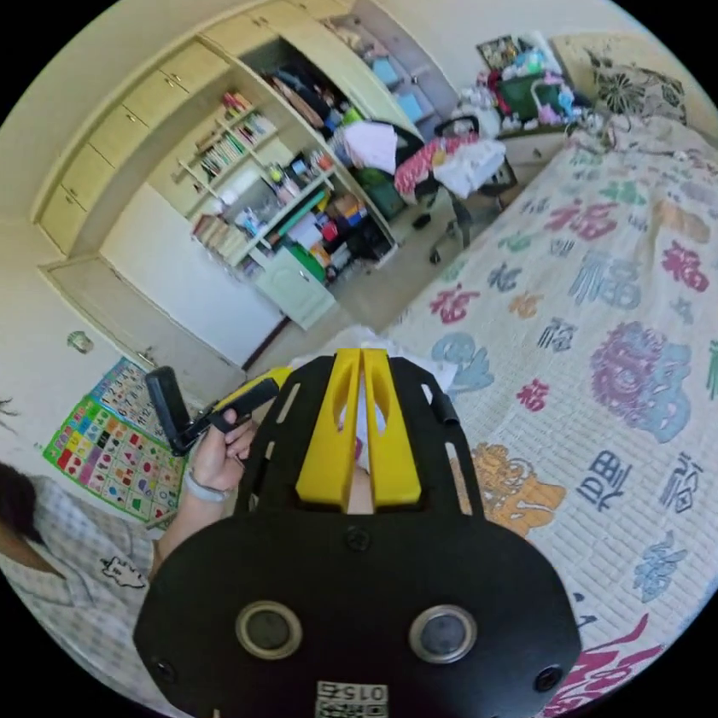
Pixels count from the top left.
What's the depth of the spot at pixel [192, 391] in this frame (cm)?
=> Approx. 138.9 cm
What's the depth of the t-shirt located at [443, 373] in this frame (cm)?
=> Approx. 34.7 cm
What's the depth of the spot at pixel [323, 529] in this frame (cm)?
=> Approx. 4.7 cm
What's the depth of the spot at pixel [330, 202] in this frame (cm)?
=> Approx. 151.0 cm
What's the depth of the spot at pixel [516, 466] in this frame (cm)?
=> Approx. 21.8 cm
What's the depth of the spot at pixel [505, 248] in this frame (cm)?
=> Approx. 41.3 cm
